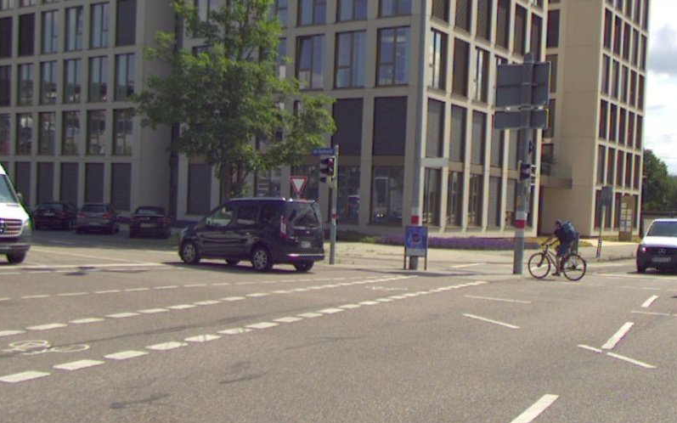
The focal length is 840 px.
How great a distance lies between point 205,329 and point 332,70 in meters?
37.1

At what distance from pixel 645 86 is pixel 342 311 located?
72.5m

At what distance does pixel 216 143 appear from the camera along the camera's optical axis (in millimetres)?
33791

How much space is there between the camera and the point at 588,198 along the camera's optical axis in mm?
67231

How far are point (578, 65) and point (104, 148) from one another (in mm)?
37270

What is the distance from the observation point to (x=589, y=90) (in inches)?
2649

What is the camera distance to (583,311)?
44.9ft

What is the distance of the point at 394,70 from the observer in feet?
145

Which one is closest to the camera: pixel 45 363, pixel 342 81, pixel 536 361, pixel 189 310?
pixel 45 363

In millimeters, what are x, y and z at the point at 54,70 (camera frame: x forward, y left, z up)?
(59528, 20067, 9548)

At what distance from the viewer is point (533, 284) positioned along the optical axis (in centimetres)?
1967

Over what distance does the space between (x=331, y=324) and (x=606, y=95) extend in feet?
204

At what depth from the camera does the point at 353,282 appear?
18226 mm

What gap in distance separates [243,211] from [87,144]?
39.8 metres

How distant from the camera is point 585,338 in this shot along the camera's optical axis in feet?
34.4

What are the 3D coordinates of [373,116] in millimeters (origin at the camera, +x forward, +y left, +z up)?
(44740, -1831, 4810)

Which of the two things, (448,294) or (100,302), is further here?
(448,294)

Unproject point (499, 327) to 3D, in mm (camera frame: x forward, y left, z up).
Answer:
(11314, -2162, -1496)

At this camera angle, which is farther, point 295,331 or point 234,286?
point 234,286

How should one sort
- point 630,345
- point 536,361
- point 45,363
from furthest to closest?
1. point 630,345
2. point 536,361
3. point 45,363

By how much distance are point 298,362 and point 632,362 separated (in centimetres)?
353

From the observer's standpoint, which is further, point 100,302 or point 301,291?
point 301,291

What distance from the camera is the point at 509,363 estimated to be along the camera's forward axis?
8.49 meters
